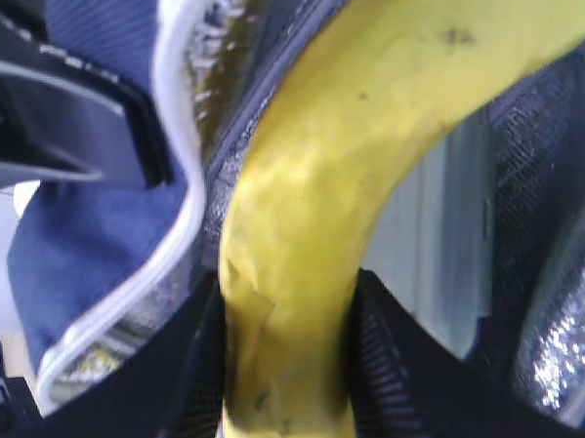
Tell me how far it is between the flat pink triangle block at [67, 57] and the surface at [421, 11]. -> no flat pink triangle block visible
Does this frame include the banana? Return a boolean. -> true
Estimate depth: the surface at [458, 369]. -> roughly 7.7 cm
